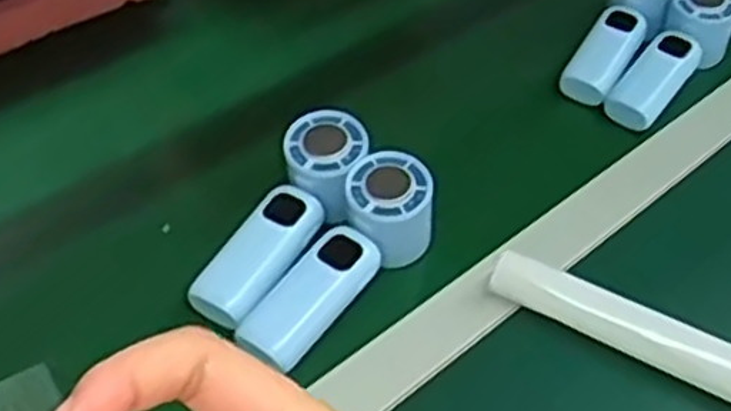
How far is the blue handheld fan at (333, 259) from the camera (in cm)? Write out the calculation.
Edge pixels: (423, 163), (275, 368)
Actual size ≈ 15.5 cm
Size in the image = sqrt((423 - 275)^2 + (368 - 163)^2) = 253 px
Focal length ≈ 960 px
Depth = focal length * actual size / size in the image = 960 * 15.5 / 253 = 58.8 cm
